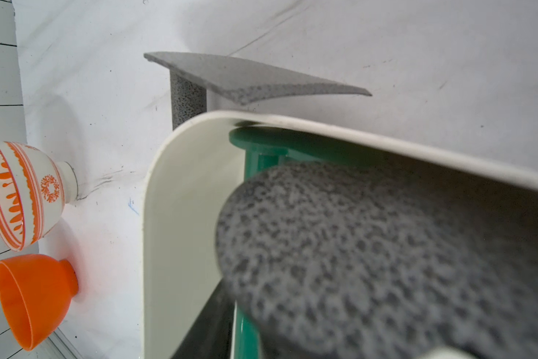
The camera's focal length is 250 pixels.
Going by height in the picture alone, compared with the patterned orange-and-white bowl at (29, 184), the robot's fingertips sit lower.
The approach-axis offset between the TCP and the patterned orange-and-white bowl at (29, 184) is 14.0 cm.
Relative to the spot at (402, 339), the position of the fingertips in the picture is higher.
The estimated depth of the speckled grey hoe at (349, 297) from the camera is 5.1 cm.
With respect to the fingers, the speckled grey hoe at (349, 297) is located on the right.
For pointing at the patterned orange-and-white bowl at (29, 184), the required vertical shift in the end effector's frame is down.
